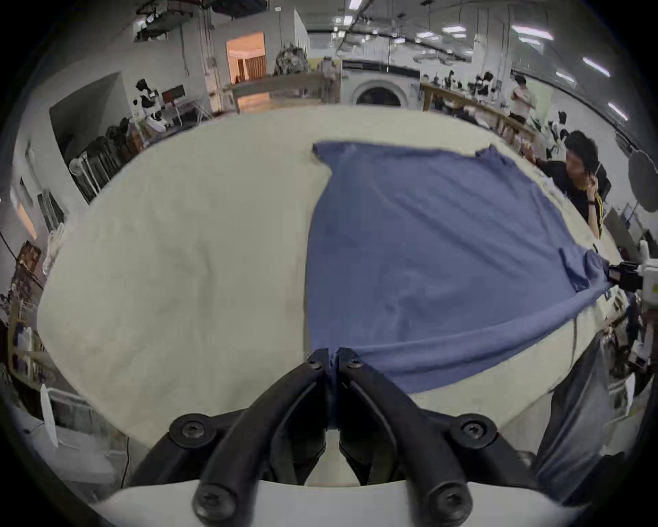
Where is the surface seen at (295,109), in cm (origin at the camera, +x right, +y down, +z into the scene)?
(-14.6, -67.3, 67.1)

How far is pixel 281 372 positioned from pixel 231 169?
1.156ft

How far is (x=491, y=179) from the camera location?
0.32 meters

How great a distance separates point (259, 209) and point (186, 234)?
0.11 m

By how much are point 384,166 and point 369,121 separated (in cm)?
37.9

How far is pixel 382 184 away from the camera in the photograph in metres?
0.27

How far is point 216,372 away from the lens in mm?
138

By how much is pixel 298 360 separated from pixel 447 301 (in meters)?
0.15

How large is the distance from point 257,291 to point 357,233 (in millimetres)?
124

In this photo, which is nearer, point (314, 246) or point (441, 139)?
point (314, 246)

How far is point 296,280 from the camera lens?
7.53 inches

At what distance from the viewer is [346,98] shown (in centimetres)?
108.1

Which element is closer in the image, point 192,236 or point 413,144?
point 192,236

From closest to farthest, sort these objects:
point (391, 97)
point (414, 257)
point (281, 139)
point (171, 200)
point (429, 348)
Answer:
1. point (429, 348)
2. point (414, 257)
3. point (171, 200)
4. point (281, 139)
5. point (391, 97)

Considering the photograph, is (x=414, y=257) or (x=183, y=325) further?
(x=414, y=257)

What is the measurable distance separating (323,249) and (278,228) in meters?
0.07

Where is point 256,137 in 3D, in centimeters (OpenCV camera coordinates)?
(-19.1, -33.2, 42.2)

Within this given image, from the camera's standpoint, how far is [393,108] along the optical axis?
749 millimetres

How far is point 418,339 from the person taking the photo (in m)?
0.16

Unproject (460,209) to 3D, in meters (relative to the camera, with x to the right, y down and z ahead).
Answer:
(0.201, -0.083, 0.249)

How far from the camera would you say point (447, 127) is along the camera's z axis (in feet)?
1.99

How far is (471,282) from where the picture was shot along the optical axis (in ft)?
0.60

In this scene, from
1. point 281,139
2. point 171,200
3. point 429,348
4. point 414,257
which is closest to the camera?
point 429,348
